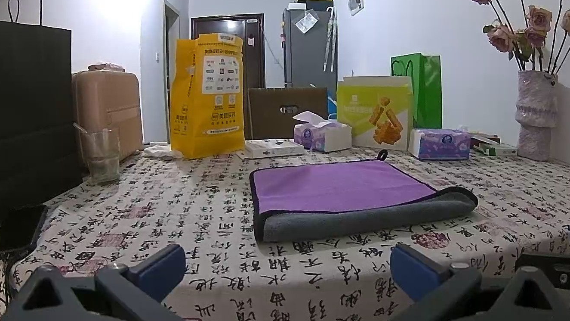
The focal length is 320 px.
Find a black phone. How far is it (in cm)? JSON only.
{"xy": [17, 232], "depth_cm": 30.6}
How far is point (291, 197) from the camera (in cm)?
46.5
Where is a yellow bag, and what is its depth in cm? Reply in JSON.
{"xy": [209, 100], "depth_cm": 73.8}
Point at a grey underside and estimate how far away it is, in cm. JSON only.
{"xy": [362, 222], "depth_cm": 35.3}
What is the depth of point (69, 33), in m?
0.486
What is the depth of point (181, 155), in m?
0.779
